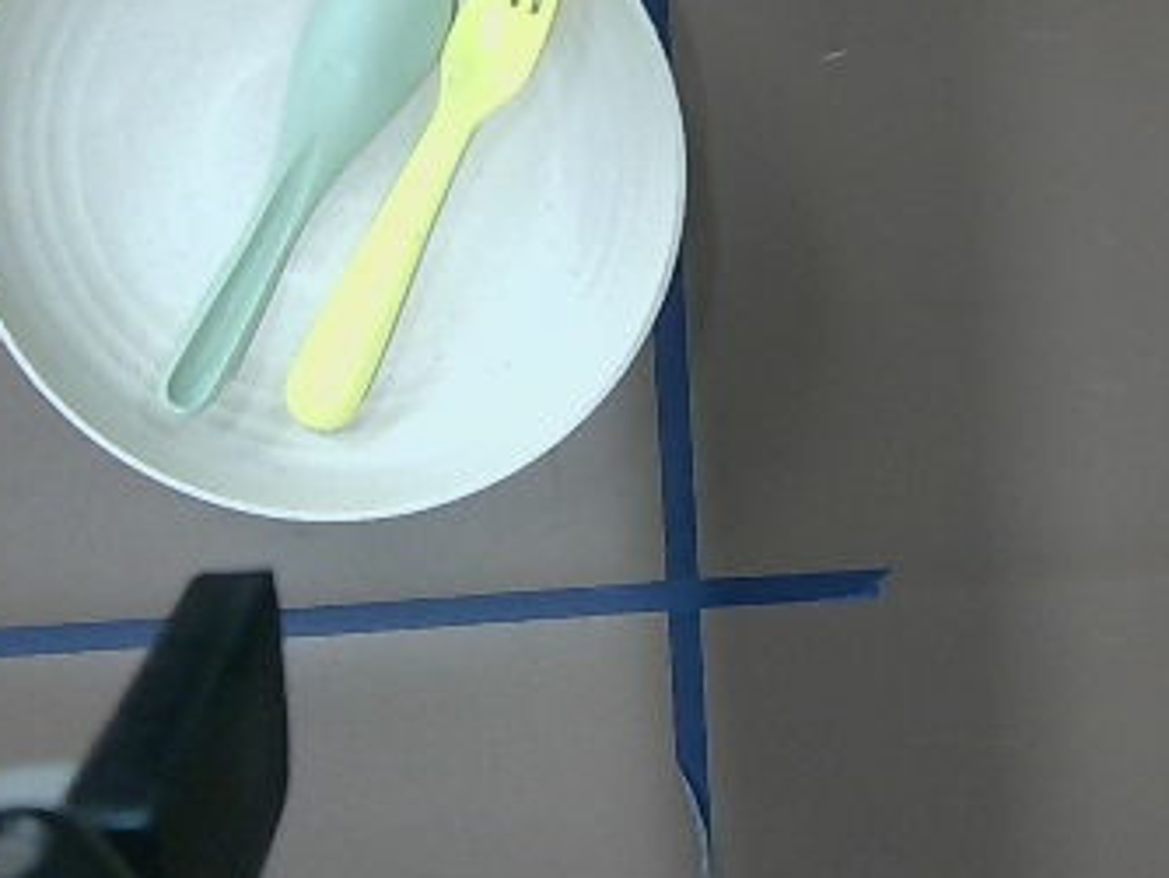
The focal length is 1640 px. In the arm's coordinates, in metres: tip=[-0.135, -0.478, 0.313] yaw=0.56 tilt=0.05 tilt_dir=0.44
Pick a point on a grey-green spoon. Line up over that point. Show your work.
Grey-green spoon: pixel (369, 43)
Spot straight below the gripper: (667, 128)
Gap right in the image ≈ -0.081 m
Gap up in the image ≈ 0.024 m
Image right, in the arm's axes = (cos(yaw), sin(yaw)) = (cos(0.56), sin(0.56)) = (0.847, 0.531)
Image up, in the arm's axes = (-sin(yaw), cos(yaw)) = (-0.531, 0.847)
Move = gap right × image right + gap up × image up = -0.081 × (0.847, 0.531) + 0.024 × (-0.531, 0.847) = (-0.081, -0.023) m
New position = tip + move = (-0.135, -0.478) + (-0.081, -0.023) = (-0.216, -0.501) m
Distance to move = √((-0.081)² + (-0.023)²) = 0.084 m
Lined up before the move (within 0.02 m)? 0.084 ≥ 0.02, so no
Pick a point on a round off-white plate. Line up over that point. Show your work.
Round off-white plate: pixel (113, 120)
Spot straight below the gripper: (667, 128)
Gap right in the image ≈ -0.157 m
Gap up in the image ≈ 0.003 m
Image right, in the arm's axes = (cos(yaw), sin(yaw)) = (cos(0.56), sin(0.56)) = (0.847, 0.531)
Image up, in the arm's axes = (-sin(yaw), cos(yaw)) = (-0.531, 0.847)
Move = gap right × image right + gap up × image up = -0.157 × (0.847, 0.531) + 0.003 × (-0.531, 0.847) = (-0.135, -0.081) m
New position = tip + move = (-0.135, -0.478) + (-0.135, -0.081) = (-0.270, -0.559) m
Distance to move = √((-0.135)² + (-0.081)²) = 0.157 m
Lined up before the move (within 0.02 m)? 0.157 ≥ 0.02, so no
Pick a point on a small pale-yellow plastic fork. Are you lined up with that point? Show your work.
Small pale-yellow plastic fork: pixel (502, 26)
Spot straight below the gripper: (667, 128)
Gap right in the image ≈ -0.045 m
Gap up in the image ≈ 0.027 m
Image right, in the arm's axes = (cos(yaw), sin(yaw)) = (cos(0.56), sin(0.56)) = (0.847, 0.531)
Image up, in the arm's axes = (-sin(yaw), cos(yaw)) = (-0.531, 0.847)
Move = gap right × image right + gap up × image up = -0.045 × (0.847, 0.531) + 0.027 × (-0.531, 0.847) = (-0.052, -0.001) m
New position = tip + move = (-0.135, -0.478) + (-0.052, -0.001) = (-0.187, -0.479) m
Distance to move = √((-0.052)² + (-0.001)²) = 0.052 m
Lined up (within 0.02 m)? 0.052 ≥ 0.02, so no
